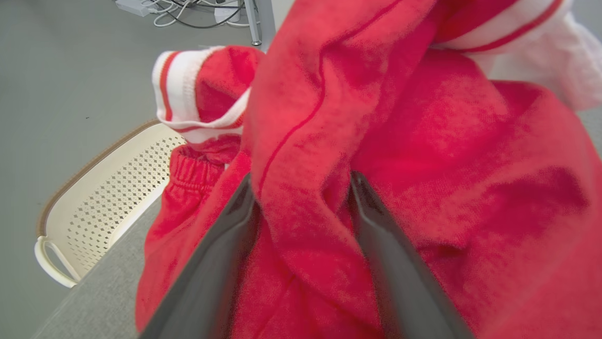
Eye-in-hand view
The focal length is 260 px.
What is the Euclidean distance between the point at (117,6) and the cream perforated chair at (108,189) in m? Answer in JSON.
Answer:
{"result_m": 1.228}
Estimate how far the point at (86,84) lies from the point at (97,29) in the physical scene. Report lengths in m. Answer in JSON.
Answer:
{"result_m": 0.390}
what is distance of the point at (97,29) to the camera
Report lengths in m. Answer in JSON.
Answer:
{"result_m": 1.119}
Depth ordering question: the point at (72,230) in front of the point at (117,6) relative to the camera? Answer in JSON.
Answer:
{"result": true}
Which is at less depth: the point at (86,84) or the cream perforated chair at (108,189)? Answer in JSON.
Answer:
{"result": "cream perforated chair at (108,189)"}
From where the camera stands, is the point at (104,327) or the point at (117,47) closer? Answer in JSON.
Answer:
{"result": "point at (104,327)"}
depth from camera for the point at (140,170)
Report lengths in m. Answer in JSON.
Answer:
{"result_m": 0.496}
What is the Euclidean distance between the point at (140,170) and the point at (117,47) in m? Answer in JSON.
Answer:
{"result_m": 0.845}
